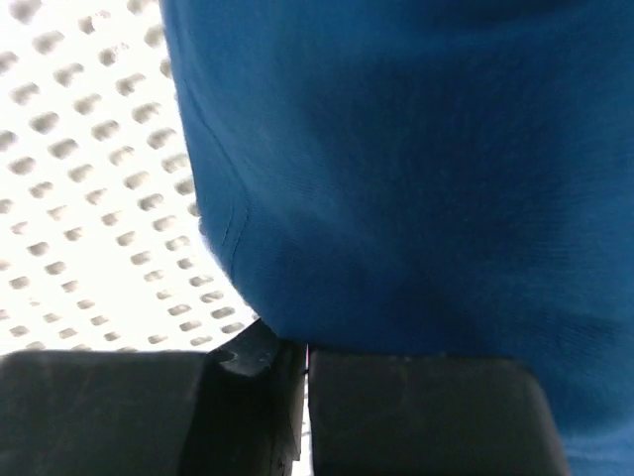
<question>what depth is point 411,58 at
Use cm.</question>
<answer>7.7cm</answer>
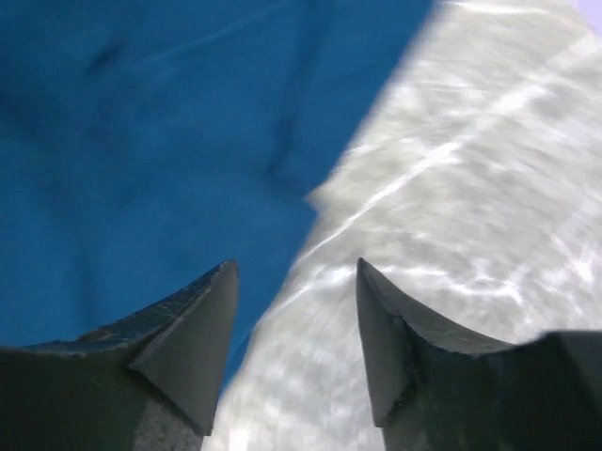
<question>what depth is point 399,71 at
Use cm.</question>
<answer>25.8cm</answer>
